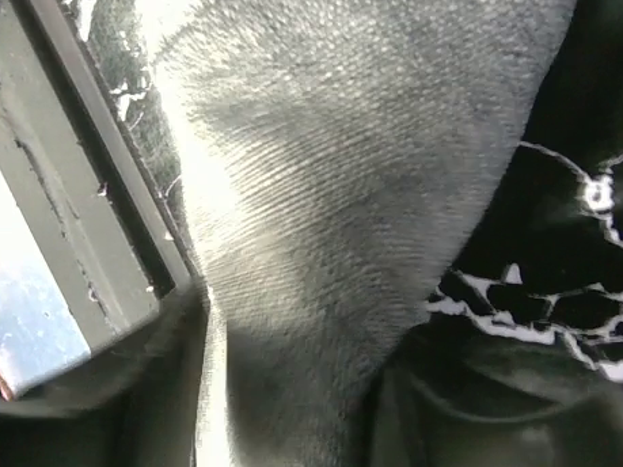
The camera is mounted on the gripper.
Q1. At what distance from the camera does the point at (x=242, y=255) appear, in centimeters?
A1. 9.9 centimeters

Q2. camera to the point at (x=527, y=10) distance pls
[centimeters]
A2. 8.1 centimeters

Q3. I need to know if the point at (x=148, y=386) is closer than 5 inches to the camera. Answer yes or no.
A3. yes

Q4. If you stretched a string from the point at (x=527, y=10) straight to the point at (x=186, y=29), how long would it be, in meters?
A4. 0.054 meters

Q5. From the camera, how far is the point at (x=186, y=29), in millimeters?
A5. 89 millimeters

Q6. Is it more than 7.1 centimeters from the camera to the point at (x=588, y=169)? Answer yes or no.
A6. yes

